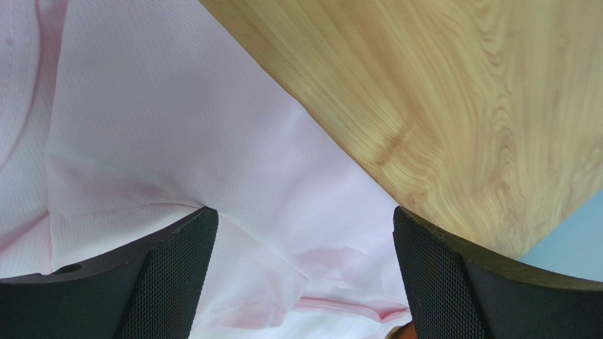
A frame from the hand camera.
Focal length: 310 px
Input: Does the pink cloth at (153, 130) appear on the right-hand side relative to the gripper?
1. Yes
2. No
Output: 2
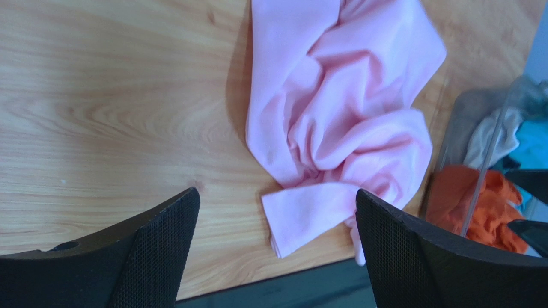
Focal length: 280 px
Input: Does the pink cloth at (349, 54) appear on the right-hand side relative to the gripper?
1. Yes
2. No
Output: 1
